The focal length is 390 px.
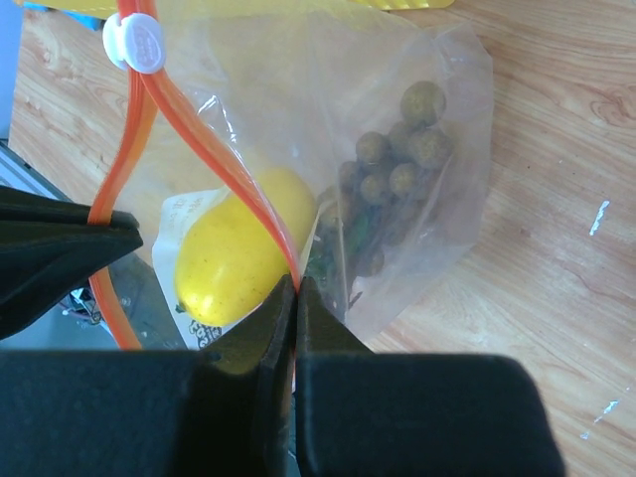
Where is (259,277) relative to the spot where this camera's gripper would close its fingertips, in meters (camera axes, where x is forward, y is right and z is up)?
(0.073, -0.025, -0.004)

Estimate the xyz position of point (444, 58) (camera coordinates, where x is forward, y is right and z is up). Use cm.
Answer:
(30.0, 10.1, 13.9)

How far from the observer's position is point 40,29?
519 millimetres

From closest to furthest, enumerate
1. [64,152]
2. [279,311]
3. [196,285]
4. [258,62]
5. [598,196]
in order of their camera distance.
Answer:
[279,311] < [196,285] < [598,196] < [258,62] < [64,152]

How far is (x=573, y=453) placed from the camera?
303mm

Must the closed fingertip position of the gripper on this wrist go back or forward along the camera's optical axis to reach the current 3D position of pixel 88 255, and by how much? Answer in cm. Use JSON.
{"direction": "forward", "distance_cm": 4.4}

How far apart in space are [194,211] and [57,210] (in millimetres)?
73

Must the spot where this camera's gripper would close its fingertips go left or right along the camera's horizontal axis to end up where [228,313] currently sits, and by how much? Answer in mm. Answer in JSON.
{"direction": "left", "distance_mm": 43}

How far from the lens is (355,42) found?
33.1cm

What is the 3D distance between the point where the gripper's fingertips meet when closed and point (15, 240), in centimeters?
12.1

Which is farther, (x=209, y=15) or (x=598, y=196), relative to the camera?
(x=209, y=15)

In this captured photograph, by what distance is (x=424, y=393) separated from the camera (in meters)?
0.031

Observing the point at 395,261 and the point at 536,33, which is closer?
the point at 536,33

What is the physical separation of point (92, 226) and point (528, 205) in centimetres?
29.0

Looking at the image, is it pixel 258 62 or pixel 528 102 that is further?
pixel 258 62

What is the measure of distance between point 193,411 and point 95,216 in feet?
0.599

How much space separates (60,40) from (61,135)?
124 millimetres

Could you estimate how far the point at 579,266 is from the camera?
281 mm

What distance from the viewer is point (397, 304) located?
1.142 ft

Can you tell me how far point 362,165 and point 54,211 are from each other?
0.224 meters

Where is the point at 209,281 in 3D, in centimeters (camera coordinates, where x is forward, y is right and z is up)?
(21.5, -5.9, -2.5)

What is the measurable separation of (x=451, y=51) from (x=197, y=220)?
0.230 meters

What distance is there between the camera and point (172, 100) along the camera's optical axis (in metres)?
0.117

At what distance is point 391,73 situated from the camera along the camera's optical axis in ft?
1.056

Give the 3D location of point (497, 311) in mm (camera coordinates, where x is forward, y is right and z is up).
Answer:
(312, 148, -61)

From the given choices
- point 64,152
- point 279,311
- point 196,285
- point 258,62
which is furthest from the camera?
point 64,152

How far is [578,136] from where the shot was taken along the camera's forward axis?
0.881ft
